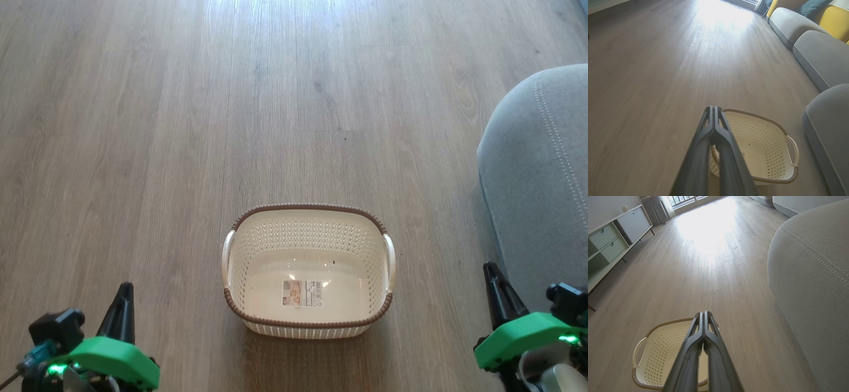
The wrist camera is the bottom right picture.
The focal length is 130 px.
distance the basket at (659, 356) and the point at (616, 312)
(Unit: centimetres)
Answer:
Around 70.3cm, point to point.
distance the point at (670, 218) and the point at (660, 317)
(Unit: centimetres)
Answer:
Around 311.4cm, point to point.
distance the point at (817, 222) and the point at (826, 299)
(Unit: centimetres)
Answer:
Around 20.4cm, point to point.
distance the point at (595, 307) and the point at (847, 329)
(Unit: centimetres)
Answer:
Around 159.6cm, point to point.
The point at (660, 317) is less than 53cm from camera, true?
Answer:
no
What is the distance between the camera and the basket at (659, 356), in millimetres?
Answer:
About 514mm.
